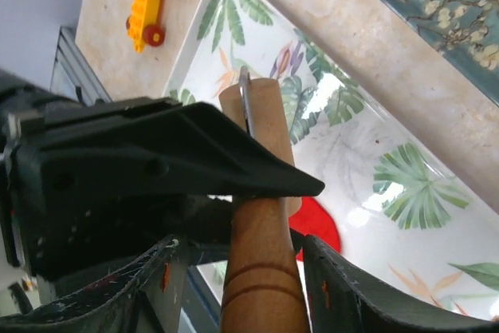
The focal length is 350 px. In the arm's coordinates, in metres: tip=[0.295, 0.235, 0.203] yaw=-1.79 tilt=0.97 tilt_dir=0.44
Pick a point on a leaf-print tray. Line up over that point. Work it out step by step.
Leaf-print tray: at (426, 237)
Going straight down, the gripper lands at: (243, 241)
Gap right in the picture ≈ 0.028 m
Gap up in the picture ≈ -0.032 m
Picture right, in the arm's axes = (cos(yaw), sin(yaw)) = (cos(-1.79), sin(-1.79)) = (-0.217, -0.976)
Picture up, in the arm's axes = (-sin(yaw), cos(yaw)) = (0.976, -0.217)
Move = gap right × picture right + gap up × picture up = 0.028 × (-0.217, -0.976) + (-0.032) × (0.976, -0.217) = (-0.037, -0.020) m
New position = tip + move = (0.295, 0.235) + (-0.037, -0.020) = (0.258, 0.215) m
Length of the move = √((-0.037)² + (-0.020)²) = 0.042 m
Lined up before the move (within 0.02 m)? 0.042 ≥ 0.02, so no
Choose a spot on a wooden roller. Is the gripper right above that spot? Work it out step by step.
Wooden roller: at (265, 329)
Going straight down, the gripper lands at: (243, 241)
Gap right in the picture ≈ 0.038 m
Gap up in the picture ≈ -0.012 m
Picture right, in the arm's axes = (cos(yaw), sin(yaw)) = (cos(-1.79), sin(-1.79)) = (-0.217, -0.976)
Picture up, in the arm's axes = (-sin(yaw), cos(yaw)) = (0.976, -0.217)
Move = gap right × picture right + gap up × picture up = 0.038 × (-0.217, -0.976) + (-0.012) × (0.976, -0.217) = (-0.020, -0.034) m
New position = tip + move = (0.295, 0.235) + (-0.020, -0.034) = (0.275, 0.201) m
Length of the move = √((-0.020)² + (-0.034)²) = 0.039 m
Lined up (within 0.02 m)? 0.039 ≥ 0.02, so no
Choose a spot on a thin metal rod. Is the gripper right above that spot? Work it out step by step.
Thin metal rod: at (243, 80)
Going straight down, the gripper lands at: (243, 241)
Gap right in the picture ≈ -0.036 m
Gap up in the picture ≈ 0.076 m
Picture right, in the arm's axes = (cos(yaw), sin(yaw)) = (cos(-1.79), sin(-1.79)) = (-0.217, -0.976)
Picture up, in the arm's axes = (-sin(yaw), cos(yaw)) = (0.976, -0.217)
Move = gap right × picture right + gap up × picture up = -0.036 × (-0.217, -0.976) + 0.076 × (0.976, -0.217) = (0.082, 0.019) m
New position = tip + move = (0.295, 0.235) + (0.082, 0.019) = (0.377, 0.254) m
Length of the move = √(0.082² + 0.019²) = 0.084 m
Lined up (within 0.02 m)? 0.084 ≥ 0.02, so no
